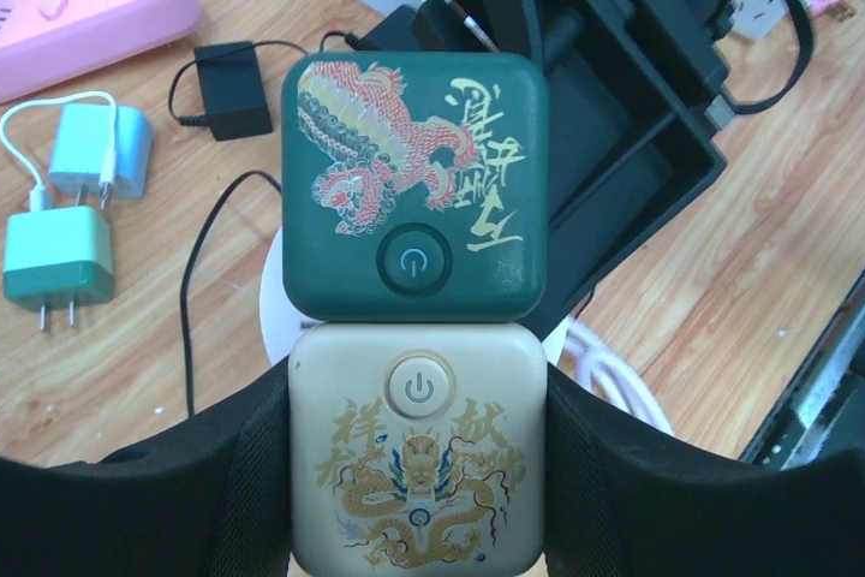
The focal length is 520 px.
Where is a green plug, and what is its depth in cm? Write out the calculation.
Position in the image: (57, 267)
Opposite edges: (52, 209), (60, 307)
Size in the image = √((60 − 52)² + (307 − 209)²) = 98 px
Actual size ≈ 4.9 cm
Depth = focal length × actual size ÷ size in the image = 520 × 4.9 ÷ 98 = 26.0 cm
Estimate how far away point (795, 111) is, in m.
0.373
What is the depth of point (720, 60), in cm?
15.2
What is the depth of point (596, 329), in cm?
29.8
